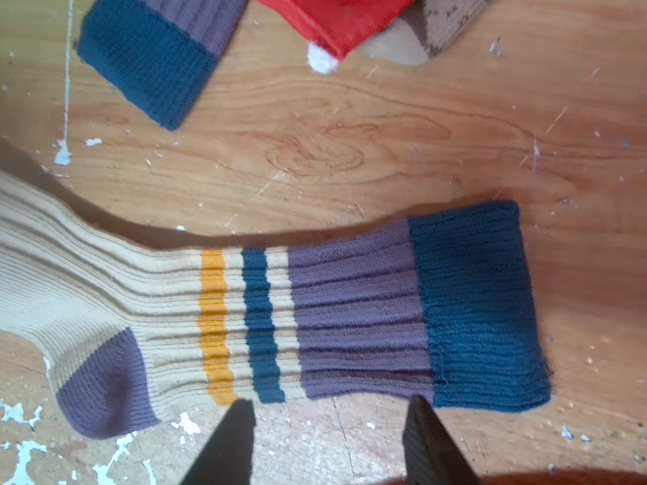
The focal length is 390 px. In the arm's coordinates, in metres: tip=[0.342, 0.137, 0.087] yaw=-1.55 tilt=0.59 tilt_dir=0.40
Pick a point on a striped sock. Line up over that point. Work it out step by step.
Striped sock: at (397, 311)
Where the gripper would land: (374, 343)
Offset right in the picture ~ 0.009 m
Offset up in the picture ~ 0.013 m
Picture right, in the arm's axes = (cos(yaw), sin(yaw)) = (cos(-1.55), sin(-1.55)) = (0.021, -1.000)
Picture up, in the arm's axes = (-sin(yaw), cos(yaw)) = (1.000, 0.021)
Move = offset right * picture right + offset up * picture up = 0.009 * (0.021, -1.000) + 0.013 * (1.000, 0.021) = (0.013, -0.009) m
Target = tip + move = (0.342, 0.137) + (0.013, -0.009) = (0.355, 0.128) m
Length of the move = sqrt(0.013**2 + (-0.009)**2) = 0.016 m
Lined up to begin with (within 0.02 m)? 0.016 < 0.02, so yes
